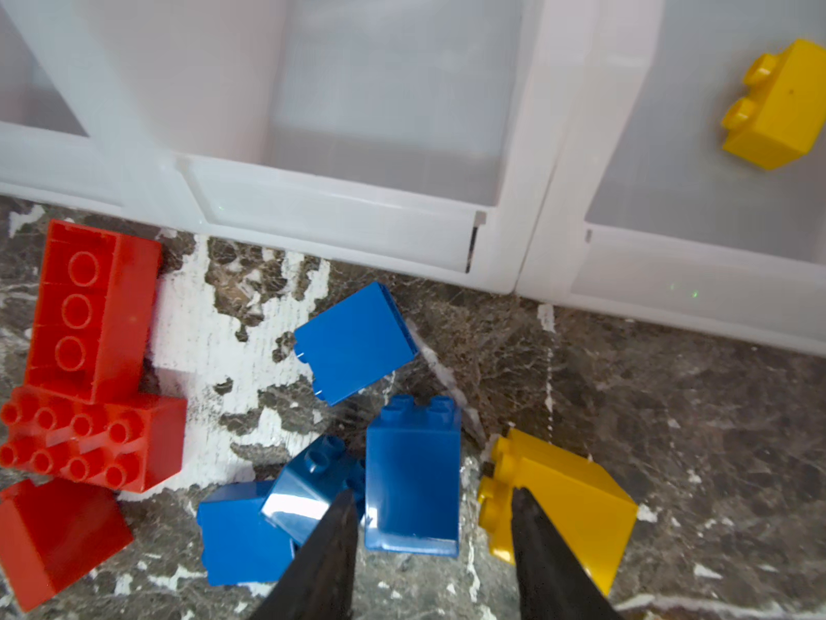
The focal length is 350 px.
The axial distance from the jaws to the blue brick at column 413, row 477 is 2 cm.
